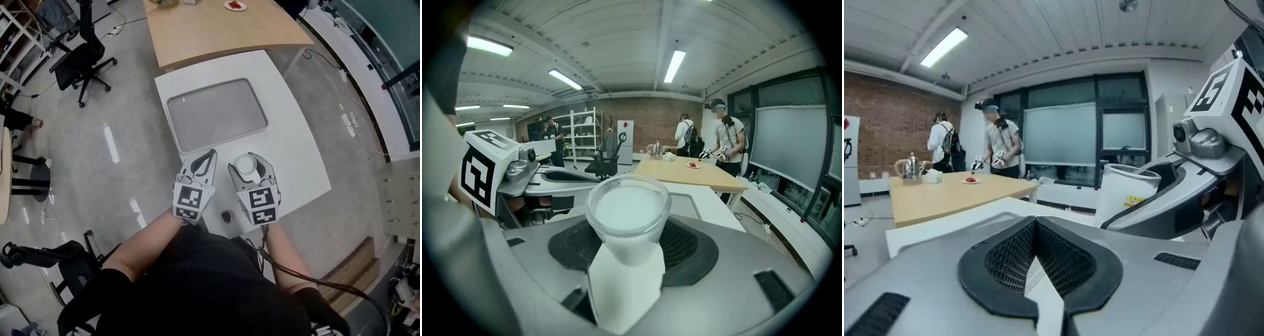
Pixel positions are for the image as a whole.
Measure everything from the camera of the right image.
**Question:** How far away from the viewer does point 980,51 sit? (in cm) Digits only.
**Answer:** 164.7

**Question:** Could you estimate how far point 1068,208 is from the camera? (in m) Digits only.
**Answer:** 2.348

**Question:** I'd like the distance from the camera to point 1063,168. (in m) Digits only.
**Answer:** 2.717

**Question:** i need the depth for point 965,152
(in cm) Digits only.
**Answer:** 311.8

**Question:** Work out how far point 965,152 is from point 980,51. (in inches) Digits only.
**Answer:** 98.3

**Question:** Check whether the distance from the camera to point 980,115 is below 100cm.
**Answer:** No

